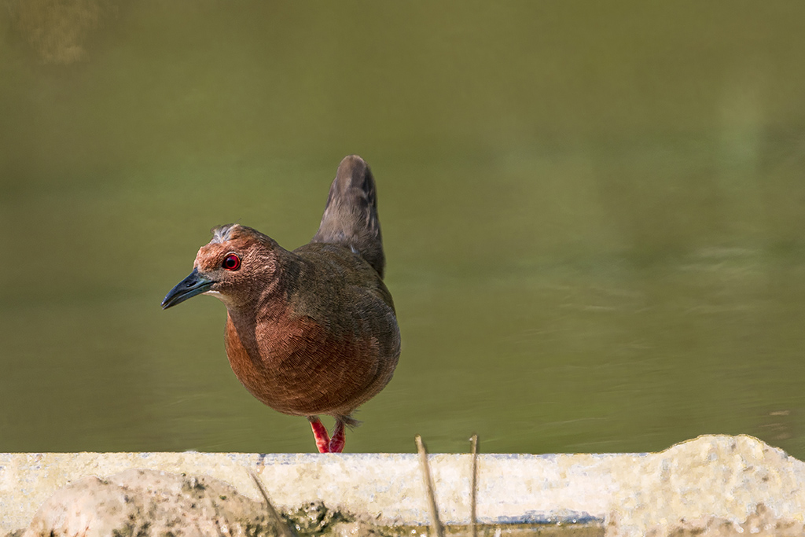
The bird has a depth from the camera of 654 mm.
